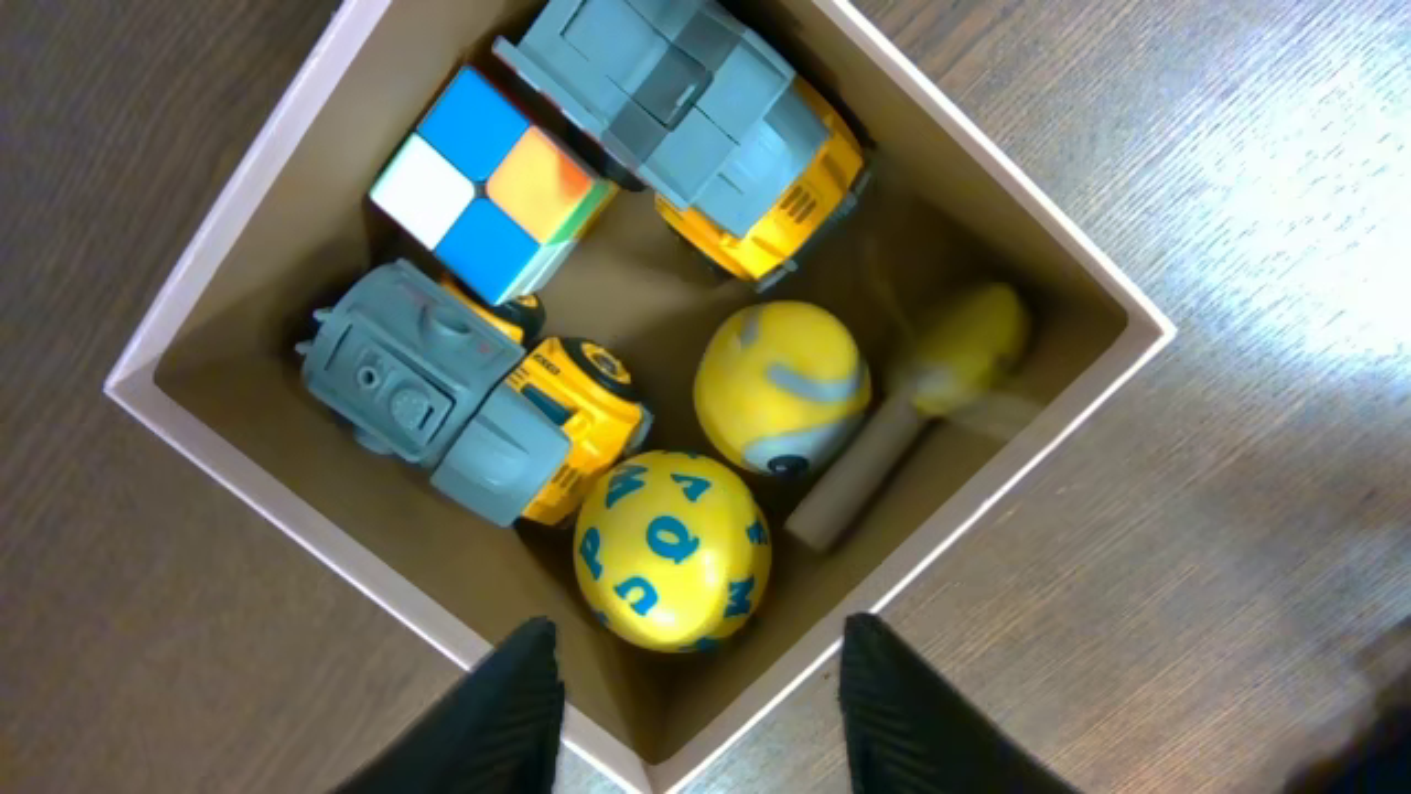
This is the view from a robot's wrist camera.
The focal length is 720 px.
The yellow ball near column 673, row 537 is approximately 6 cm in width.
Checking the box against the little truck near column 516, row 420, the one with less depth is the little truck.
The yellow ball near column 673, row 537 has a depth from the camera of 21 cm.
